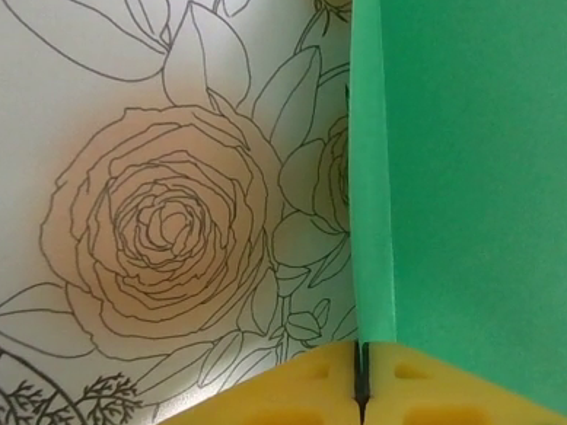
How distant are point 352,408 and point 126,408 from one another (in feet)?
0.137

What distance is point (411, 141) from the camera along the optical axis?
10.5 cm

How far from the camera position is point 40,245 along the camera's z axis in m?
0.084

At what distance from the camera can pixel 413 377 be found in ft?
0.259

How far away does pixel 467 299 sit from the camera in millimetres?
110

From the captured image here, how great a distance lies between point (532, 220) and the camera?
0.102 m

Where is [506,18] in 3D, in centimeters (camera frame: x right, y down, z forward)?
(3.9, -3.4, 9.4)

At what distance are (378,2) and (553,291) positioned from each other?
0.209 ft

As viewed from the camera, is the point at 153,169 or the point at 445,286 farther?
the point at 445,286

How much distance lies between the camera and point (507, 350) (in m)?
0.111

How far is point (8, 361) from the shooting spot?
8.5 cm

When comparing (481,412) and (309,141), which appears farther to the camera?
(309,141)

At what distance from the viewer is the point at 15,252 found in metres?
0.082

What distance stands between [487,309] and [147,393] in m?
0.064

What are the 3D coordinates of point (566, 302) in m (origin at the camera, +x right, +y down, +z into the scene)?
(0.054, 0.017, 0.104)

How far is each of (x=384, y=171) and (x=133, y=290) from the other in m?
0.048

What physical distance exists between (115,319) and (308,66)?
0.053 m

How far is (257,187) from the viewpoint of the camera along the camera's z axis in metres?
0.101

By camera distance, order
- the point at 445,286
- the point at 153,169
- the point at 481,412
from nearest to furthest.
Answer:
the point at 481,412 < the point at 153,169 < the point at 445,286

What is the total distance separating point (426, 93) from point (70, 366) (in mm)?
73

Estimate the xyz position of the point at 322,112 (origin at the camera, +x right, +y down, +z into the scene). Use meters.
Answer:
(0.008, -0.019, 0.106)

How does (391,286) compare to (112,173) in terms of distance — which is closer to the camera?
(112,173)

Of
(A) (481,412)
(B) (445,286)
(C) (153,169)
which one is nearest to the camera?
(A) (481,412)
